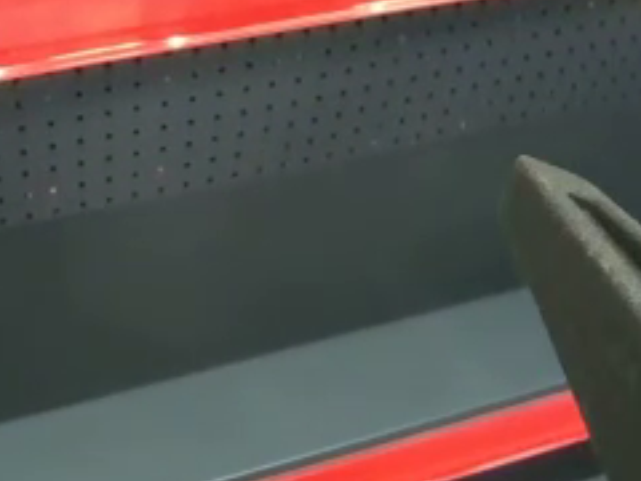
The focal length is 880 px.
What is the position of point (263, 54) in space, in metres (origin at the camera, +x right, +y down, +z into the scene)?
(-0.052, -0.158, 0.759)

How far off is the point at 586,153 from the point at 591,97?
7.8 cm

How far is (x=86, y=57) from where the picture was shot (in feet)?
0.942

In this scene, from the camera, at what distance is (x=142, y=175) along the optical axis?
779 millimetres

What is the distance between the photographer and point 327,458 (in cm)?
63.7

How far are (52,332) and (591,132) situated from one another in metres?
0.583

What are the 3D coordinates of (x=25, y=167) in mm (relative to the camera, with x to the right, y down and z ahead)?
(-250, -62, 717)

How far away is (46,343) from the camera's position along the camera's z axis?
0.663 meters

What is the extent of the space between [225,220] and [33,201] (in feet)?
0.565

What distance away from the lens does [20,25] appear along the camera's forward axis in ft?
0.895

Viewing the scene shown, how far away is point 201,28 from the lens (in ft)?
0.995

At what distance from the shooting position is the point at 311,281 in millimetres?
755

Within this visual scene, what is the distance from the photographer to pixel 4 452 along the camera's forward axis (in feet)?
1.932

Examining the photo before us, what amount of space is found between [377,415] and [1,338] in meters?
0.289

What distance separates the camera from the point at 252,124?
0.801 metres

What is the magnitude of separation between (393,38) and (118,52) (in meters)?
0.551

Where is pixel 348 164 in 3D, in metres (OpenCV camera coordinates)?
(0.021, -0.073, 0.874)

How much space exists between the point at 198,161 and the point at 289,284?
0.476 ft
